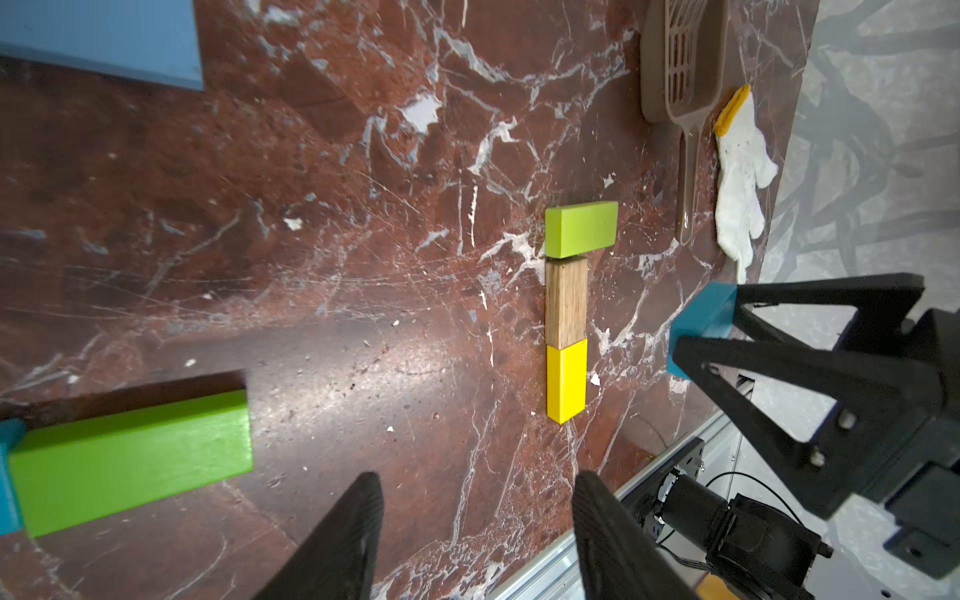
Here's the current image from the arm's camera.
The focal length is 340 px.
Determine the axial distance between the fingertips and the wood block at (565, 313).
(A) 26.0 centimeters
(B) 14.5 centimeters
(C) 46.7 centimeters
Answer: (B)
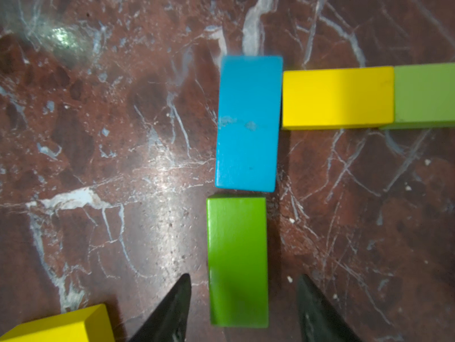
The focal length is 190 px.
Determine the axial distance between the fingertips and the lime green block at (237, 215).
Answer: 1.2 centimeters
